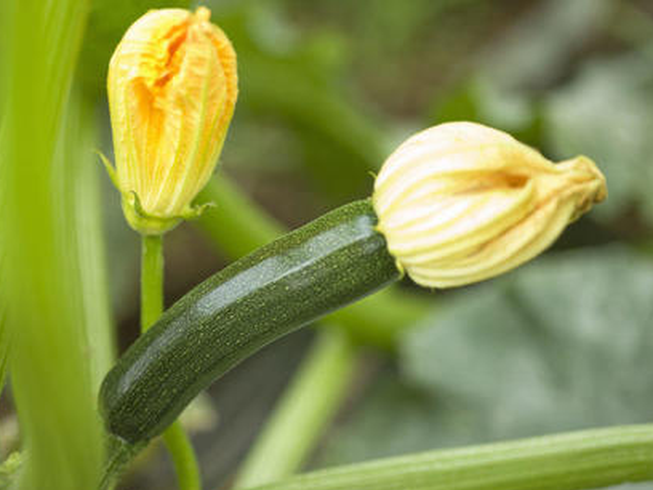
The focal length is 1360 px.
- Estimate the camera's range to the dark green zucchini at (245, 316). No need to be exact. Write numbers in words.
- twenty-two inches
- Estimate the camera's range to the flower stem at (148, 319). No need to be exact. Write numbers in words.
- twenty-three inches
- Estimate the camera's range to the closed flower bud at (476, 202). No need to be exact. Write numbers in words.
- twenty-one inches
- Estimate the camera's range to pixel (8, 103). No need to be exact. Write numbers in words.
- sixteen inches
- Estimate the camera's range to pixel (280, 277). No need to be exact. Write numbers in words.
- twenty-two inches
- Estimate the camera's range to pixel (400, 234). No need to be exact. Write numbers in words.
- twenty-two inches
- Please compute the straight-line distance between the closed flower bud at (476, 202) and the flower stem at (148, 319). No need to be exact. Write numbers in words.
- six inches
- Straight-line distance, the dark green zucchini at (245, 316) to pixel (428, 167)? No need to be exact. Write numbers in words.
- four inches
